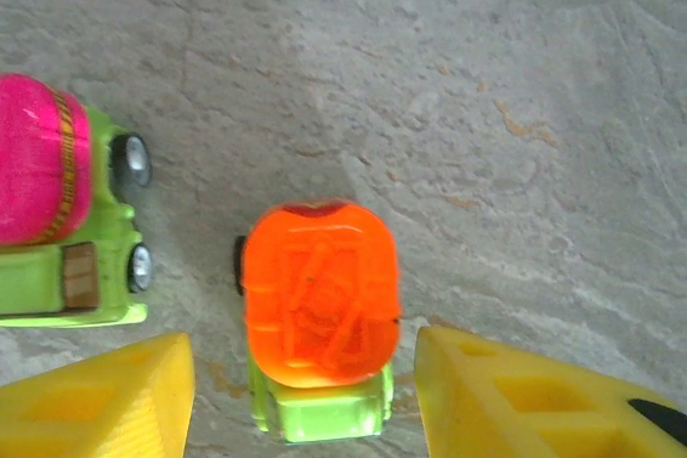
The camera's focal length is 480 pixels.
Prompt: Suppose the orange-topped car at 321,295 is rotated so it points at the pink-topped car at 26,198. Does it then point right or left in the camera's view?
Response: Left.

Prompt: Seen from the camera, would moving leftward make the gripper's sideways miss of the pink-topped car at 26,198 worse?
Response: No.

